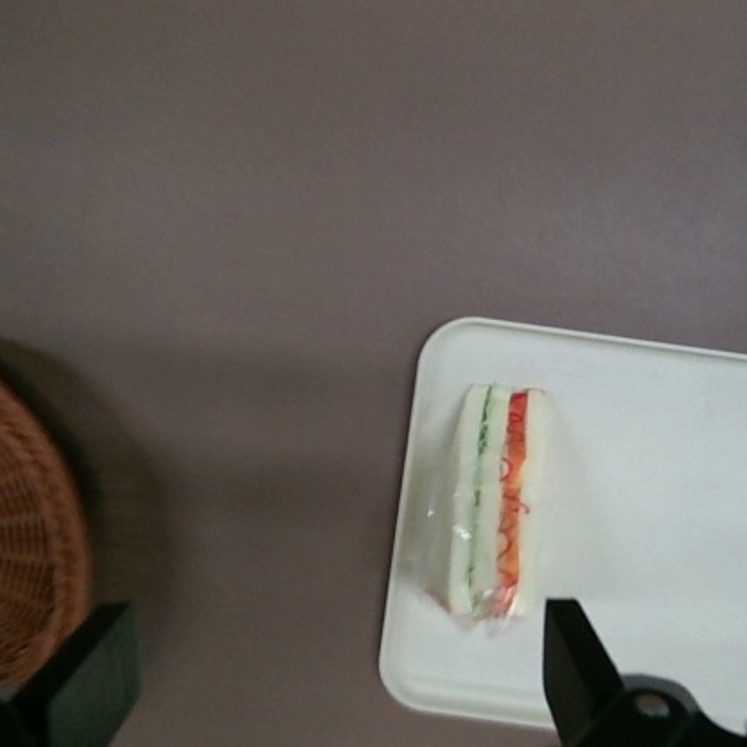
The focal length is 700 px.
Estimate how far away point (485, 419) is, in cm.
44.4
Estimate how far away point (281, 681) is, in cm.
47.7
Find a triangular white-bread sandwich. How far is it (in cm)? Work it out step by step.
Position in the image: (501, 431)
Endpoints: (479, 617), (507, 389)
Apparent span = sqrt((507 - 479)^2 + (617 - 389)^2) = 230 px
True span: about 13.9 cm
Depth = focal length * true span / apparent span = 700 * 13.9 / 230 = 42.3 cm
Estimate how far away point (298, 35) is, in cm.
42.5
